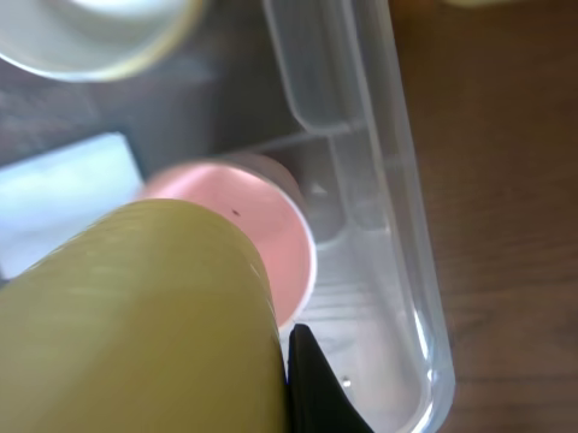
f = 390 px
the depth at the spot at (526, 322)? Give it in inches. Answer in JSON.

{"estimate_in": 9.7}

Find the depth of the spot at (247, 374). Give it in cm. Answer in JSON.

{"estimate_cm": 7.2}

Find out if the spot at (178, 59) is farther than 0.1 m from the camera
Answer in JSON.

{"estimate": true}

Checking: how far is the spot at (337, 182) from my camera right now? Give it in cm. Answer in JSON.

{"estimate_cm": 23.0}

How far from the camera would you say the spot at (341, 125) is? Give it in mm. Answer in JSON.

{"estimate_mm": 220}

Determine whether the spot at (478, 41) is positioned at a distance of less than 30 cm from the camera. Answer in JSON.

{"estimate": true}

